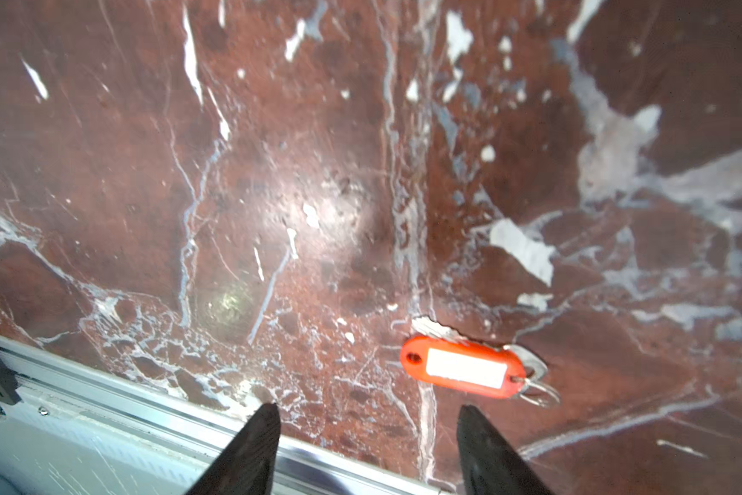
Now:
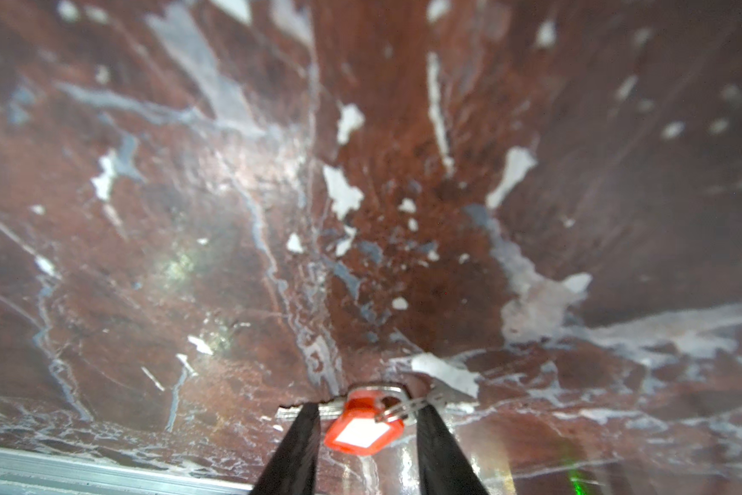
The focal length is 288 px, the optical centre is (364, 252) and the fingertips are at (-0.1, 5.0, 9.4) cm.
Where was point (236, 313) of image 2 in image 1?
[349, 173]
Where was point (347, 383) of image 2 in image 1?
[427, 265]
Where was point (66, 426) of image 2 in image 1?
[164, 335]
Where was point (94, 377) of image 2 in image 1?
[212, 262]
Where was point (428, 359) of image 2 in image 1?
[506, 227]
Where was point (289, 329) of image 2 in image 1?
[389, 191]
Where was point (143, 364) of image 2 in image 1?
[257, 244]
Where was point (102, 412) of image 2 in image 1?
[201, 314]
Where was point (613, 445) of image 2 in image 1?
[705, 371]
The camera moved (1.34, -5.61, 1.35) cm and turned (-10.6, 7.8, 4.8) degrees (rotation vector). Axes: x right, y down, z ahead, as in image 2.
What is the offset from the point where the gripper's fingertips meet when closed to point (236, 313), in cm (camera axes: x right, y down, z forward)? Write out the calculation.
In image 1: (349, 173)
Lens distortion: small
Corrected for the turn = (349, 173) rotated by (10.6, -7.8, -4.8) degrees = (297, 113)
Parallax in y = 113 − 313 = -200 px
Pixels from centre = 113 − 252 = -139 px
Depth = (focal length × move down − pixels from centre × move ahead) / parallax = (288 × (-5.61) − (-139) × 1.35) / (-200) = (-1615.68 − (-187.65)) / (-200) = -1428.03 / (-200) = 7.1 cm
Right of the camera = (x − centre x) × depth / focal length = (236 − 364) × 7.1 / 288 = -3.2 cm
Down from the camera = (y − centre y) × depth / focal length = (313 − 252) × 7.1 / 288 = 1.5 cm
Offset = (right, down, depth) − fingertips = (-3.2, 1.5, 7.1) − (-0.1, 5.0, 9.4) = (-3.1, -3.5, -2.3) cm
Would the fingertips close on that exact spot? no
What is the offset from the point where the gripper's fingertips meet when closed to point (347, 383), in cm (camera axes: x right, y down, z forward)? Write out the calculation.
In image 1: (427, 265)
Lens distortion: small
Corrected for the turn = (427, 265) rotated by (10.6, -7.8, -4.8) degrees = (386, 208)
Parallax in y = 208 − 383 = -175 px
Pixels from centre = 208 − 252 = -44 px
Depth = (focal length × move down − pixels from centre × move ahead) / parallax = (288 × (-5.61) − (-44) × 1.35) / (-175) = (-1615.68 − (-59.4)) / (-175) = -1556.28 / (-175) = 8.9 cm
Right of the camera ≈ -0.5 cm
Down from the camera ≈ 3.8 cm
Offset = (right, down, depth) − fingertips = (-0.5, 3.8, 8.9) − (-0.1, 5.0, 9.4) = (-0.4, -1.2, -0.5) cm
Would the fingertips close on that exact spot? maybe
